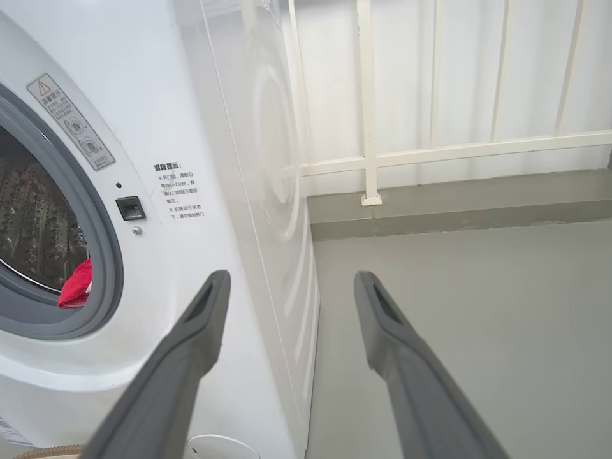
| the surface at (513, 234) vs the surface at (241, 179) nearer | the surface at (241, 179) |
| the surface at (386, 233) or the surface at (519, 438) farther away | the surface at (386, 233) |
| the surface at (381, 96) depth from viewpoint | 996 mm |
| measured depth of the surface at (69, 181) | 250 mm |
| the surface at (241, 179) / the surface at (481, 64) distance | 1003 mm |
